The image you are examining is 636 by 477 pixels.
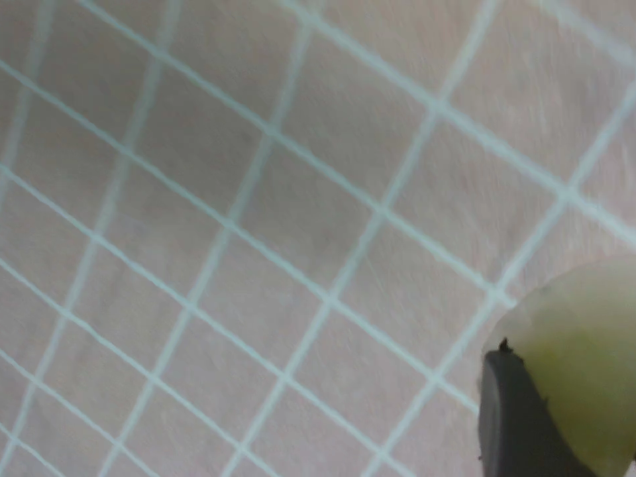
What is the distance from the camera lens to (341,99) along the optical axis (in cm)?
20.9

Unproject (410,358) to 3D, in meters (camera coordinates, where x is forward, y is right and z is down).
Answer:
(0.227, 0.035, 0.046)

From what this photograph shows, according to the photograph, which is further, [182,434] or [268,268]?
[182,434]

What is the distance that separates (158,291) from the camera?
25.6cm

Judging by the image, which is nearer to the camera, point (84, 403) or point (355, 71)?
point (355, 71)

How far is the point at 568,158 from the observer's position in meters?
0.19

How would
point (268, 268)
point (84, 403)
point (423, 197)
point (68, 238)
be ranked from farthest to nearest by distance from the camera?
point (84, 403), point (68, 238), point (268, 268), point (423, 197)

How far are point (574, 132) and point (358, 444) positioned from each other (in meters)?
0.14

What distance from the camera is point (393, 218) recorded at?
0.707 feet

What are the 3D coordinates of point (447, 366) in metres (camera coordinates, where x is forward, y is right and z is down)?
(0.224, 0.049, 0.048)

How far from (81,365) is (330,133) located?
16.1 centimetres

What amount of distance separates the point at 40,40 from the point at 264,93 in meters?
0.09

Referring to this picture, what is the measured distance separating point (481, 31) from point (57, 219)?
0.19m

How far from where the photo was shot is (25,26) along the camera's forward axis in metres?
0.24

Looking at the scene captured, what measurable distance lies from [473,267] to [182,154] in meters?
0.12

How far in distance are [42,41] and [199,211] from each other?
0.289 ft

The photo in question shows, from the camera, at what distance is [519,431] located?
3.29 inches

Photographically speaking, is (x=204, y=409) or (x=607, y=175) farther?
(x=204, y=409)

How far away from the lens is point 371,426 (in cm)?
24.0

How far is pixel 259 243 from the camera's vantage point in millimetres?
235

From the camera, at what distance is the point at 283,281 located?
0.776ft

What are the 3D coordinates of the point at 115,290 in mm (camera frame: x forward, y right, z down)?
(262, -87, 22)

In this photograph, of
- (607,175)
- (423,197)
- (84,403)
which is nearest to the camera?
(607,175)
